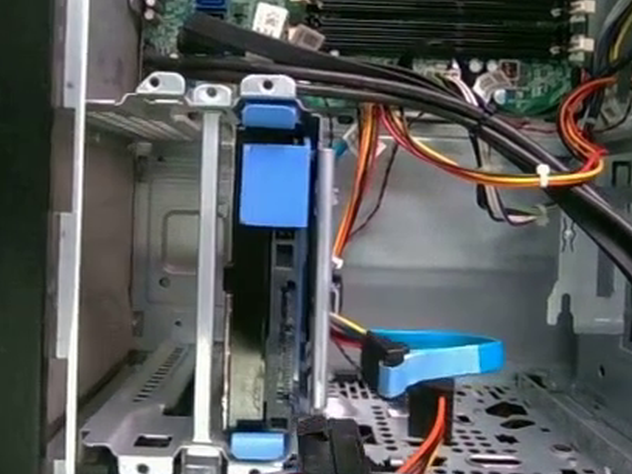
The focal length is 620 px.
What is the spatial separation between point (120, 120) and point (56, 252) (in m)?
0.08

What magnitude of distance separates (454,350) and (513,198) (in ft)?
0.69

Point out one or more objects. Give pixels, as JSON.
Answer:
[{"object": "flat blue cable", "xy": [440, 358]}]

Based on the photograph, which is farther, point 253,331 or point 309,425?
point 253,331

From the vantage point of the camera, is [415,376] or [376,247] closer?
[415,376]

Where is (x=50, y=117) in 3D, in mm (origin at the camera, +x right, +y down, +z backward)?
(-78, -35, -176)

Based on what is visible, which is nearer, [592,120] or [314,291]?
[314,291]

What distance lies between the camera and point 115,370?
29.5 cm

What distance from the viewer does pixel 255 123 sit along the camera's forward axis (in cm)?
19.0

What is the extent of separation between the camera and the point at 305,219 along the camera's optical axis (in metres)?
0.20

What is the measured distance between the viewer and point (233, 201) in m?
0.20

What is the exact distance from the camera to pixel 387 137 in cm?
35.1

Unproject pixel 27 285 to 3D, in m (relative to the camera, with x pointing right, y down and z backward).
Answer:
(-0.085, 0.014, -0.177)

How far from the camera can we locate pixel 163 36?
0.33 metres

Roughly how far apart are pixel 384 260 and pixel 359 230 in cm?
2.2

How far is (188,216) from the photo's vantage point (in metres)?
0.35

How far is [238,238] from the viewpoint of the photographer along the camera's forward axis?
198 millimetres

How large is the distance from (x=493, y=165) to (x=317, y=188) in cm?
11.7
